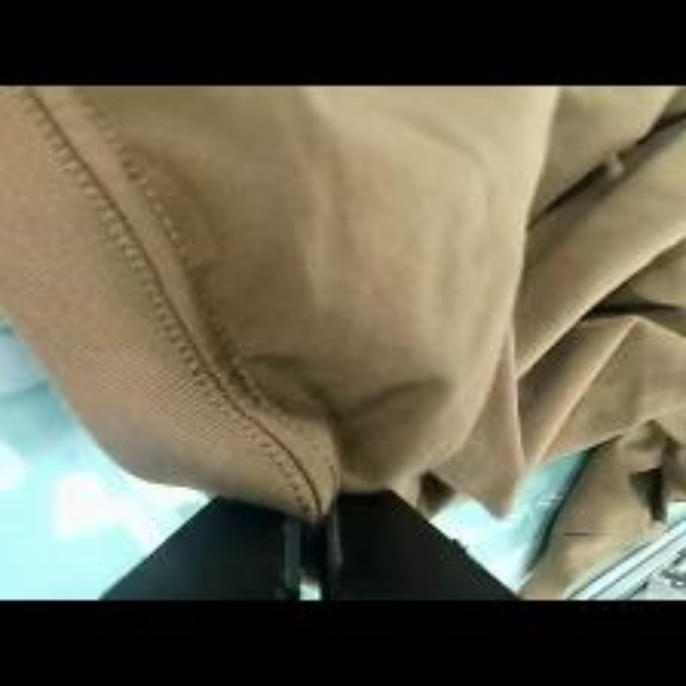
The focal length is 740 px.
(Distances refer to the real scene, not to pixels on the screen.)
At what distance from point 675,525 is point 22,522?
429 millimetres

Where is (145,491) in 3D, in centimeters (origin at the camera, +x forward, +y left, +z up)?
(19.0, 4.5, -3.5)

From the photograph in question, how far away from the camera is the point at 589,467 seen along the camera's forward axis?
36.0 centimetres

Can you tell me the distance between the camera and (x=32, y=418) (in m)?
0.17

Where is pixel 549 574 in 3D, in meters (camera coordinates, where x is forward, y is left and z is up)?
(0.363, -0.114, -0.108)

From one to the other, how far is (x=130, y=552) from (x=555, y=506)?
237mm

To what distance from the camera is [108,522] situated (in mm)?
186

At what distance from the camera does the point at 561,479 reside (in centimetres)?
35.4

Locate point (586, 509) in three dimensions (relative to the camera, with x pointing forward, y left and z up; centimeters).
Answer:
(35.6, -12.9, -7.5)

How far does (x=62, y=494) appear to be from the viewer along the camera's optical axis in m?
0.18

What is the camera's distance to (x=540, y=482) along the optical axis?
0.34m

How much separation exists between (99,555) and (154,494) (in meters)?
0.02

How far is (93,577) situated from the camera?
18.7 centimetres

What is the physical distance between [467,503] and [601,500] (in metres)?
0.10

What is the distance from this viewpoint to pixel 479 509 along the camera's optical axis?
1.011ft

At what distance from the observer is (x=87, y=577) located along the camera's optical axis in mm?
186

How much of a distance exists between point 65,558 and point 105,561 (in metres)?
0.01

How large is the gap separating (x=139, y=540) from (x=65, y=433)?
39 millimetres
